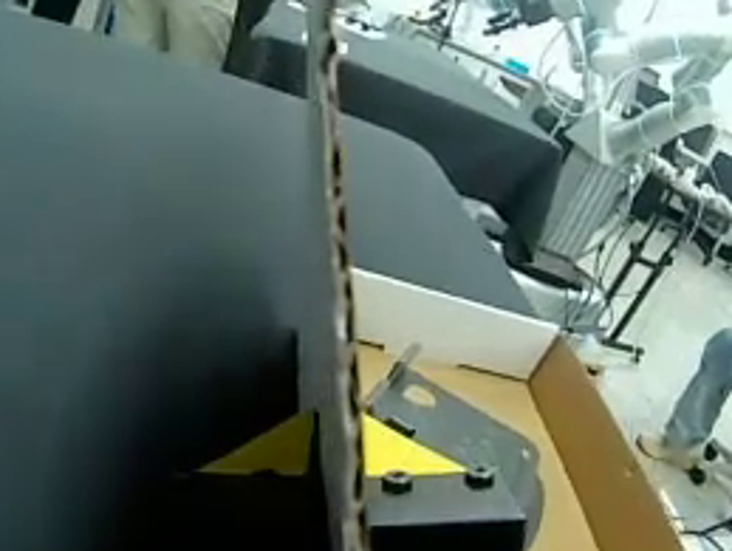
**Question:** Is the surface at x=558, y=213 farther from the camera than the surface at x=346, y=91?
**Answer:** yes

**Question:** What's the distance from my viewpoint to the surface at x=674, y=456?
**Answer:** 1.74 metres

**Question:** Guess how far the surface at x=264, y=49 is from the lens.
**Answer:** 1.09 metres

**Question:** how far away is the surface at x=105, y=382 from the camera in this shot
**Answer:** 0.22 metres

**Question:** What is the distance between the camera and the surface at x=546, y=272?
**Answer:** 1.82 metres

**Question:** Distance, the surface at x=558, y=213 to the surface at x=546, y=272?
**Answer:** 0.33 metres

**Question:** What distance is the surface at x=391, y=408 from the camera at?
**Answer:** 0.26 metres

